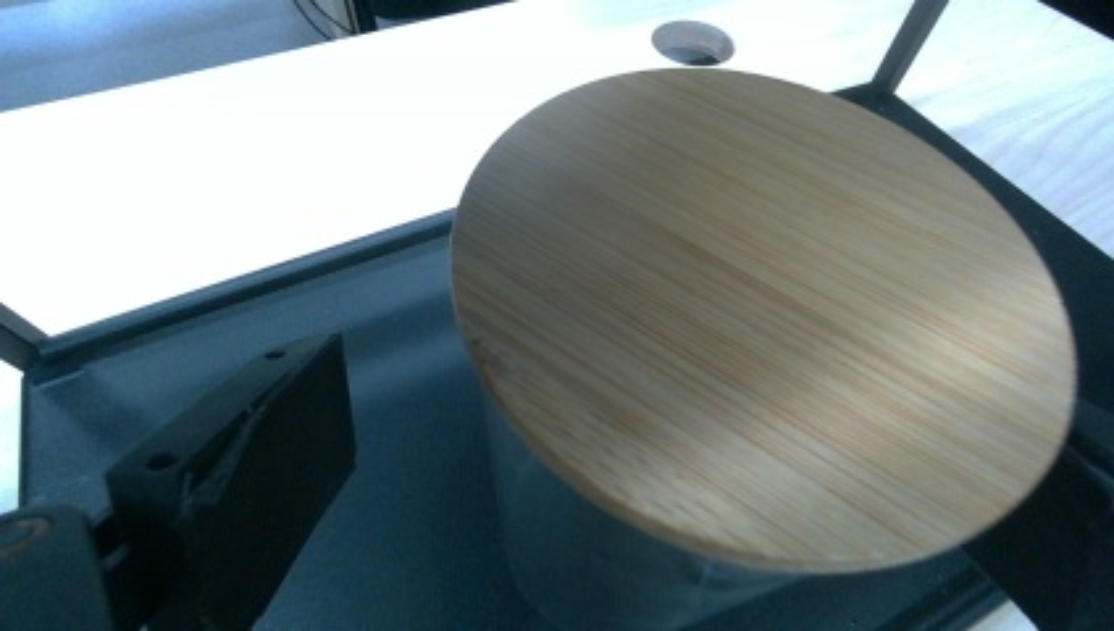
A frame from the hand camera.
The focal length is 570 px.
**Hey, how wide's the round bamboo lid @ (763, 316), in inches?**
2.5

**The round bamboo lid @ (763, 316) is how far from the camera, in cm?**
5.9

